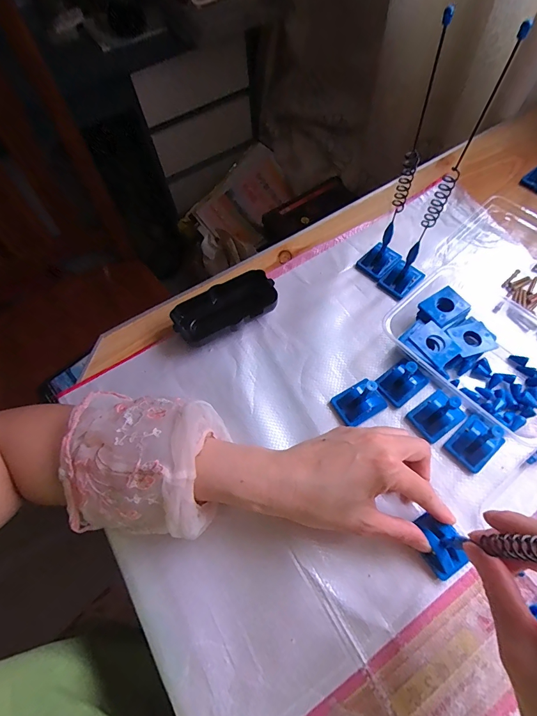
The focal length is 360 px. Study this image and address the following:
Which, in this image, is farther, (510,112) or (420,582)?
(510,112)

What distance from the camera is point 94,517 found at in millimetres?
265

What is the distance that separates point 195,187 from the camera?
107.8 centimetres

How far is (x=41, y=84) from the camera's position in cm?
64.3

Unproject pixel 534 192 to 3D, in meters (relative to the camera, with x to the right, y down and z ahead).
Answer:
(0.346, -0.216, 0.466)

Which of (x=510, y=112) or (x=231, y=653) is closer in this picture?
(x=231, y=653)

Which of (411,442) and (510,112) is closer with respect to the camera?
(411,442)

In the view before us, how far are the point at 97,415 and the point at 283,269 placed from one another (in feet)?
0.832

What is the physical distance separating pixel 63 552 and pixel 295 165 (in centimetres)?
125.4

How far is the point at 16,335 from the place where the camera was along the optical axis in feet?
2.820

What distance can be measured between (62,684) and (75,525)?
12.9 centimetres

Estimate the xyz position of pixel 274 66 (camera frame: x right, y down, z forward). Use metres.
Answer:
(0.018, -0.846, 1.037)

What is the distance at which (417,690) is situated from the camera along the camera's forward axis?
247 mm

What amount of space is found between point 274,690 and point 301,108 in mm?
1249

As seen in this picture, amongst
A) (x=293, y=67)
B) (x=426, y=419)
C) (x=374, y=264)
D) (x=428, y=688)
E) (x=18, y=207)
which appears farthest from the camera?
(x=293, y=67)

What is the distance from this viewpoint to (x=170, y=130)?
3.072ft

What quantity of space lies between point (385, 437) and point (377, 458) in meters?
0.030

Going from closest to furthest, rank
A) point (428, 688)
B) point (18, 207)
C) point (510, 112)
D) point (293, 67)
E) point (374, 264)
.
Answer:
1. point (428, 688)
2. point (374, 264)
3. point (510, 112)
4. point (18, 207)
5. point (293, 67)

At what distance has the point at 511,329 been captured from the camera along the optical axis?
0.376 metres

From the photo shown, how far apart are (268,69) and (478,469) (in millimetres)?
1204

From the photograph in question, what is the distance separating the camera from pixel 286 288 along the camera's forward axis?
0.404m

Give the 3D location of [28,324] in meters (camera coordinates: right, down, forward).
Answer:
(-0.576, -0.081, 0.858)

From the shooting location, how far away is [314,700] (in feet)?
0.816
